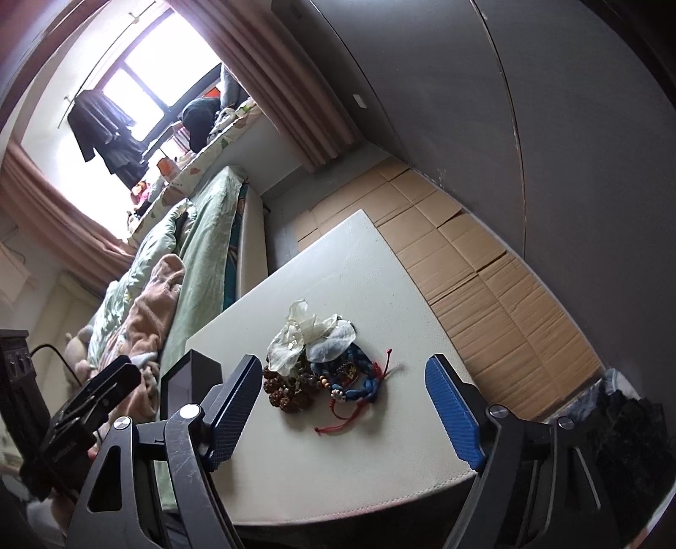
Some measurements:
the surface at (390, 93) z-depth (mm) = 731
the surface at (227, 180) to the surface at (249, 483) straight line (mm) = 1412
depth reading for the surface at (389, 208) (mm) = 1070
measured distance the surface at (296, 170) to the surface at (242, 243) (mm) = 936
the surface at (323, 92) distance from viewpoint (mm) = 1254
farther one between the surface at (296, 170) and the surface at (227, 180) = surface at (296, 170)
